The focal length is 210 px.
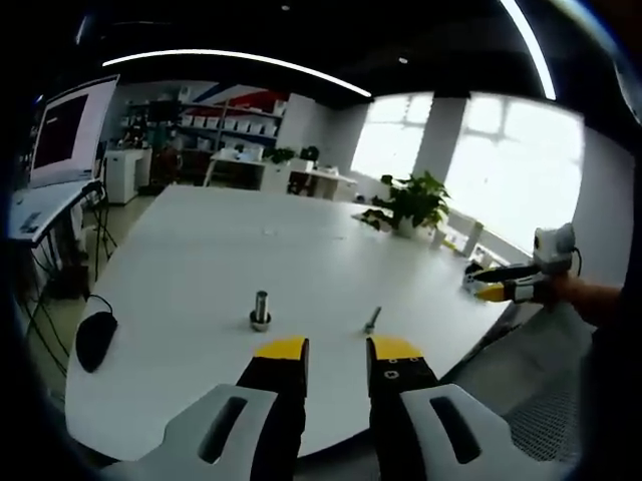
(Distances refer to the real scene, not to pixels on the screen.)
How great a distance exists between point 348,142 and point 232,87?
337.8 centimetres

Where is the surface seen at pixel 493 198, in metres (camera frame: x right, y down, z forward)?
(1.817, -0.508, 1.879)

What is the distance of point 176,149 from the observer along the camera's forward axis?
135.42 inches

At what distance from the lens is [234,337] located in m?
0.28

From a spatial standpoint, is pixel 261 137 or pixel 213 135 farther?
pixel 261 137

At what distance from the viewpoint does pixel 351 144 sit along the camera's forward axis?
4.43 metres

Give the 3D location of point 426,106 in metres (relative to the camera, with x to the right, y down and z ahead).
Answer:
(1.520, -2.228, 2.686)

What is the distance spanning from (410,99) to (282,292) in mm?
3951

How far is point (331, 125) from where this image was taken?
17.122 ft

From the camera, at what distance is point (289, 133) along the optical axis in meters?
4.89

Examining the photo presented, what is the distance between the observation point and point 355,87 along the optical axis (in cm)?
348.6

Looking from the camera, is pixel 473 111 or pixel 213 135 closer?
pixel 473 111

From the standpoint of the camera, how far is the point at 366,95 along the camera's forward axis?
12.201 feet

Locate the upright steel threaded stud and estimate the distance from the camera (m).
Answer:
[261,310], 0.301 m

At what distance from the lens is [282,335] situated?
31.7 cm

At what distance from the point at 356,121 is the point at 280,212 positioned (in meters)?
4.39

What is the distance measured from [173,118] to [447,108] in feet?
14.76
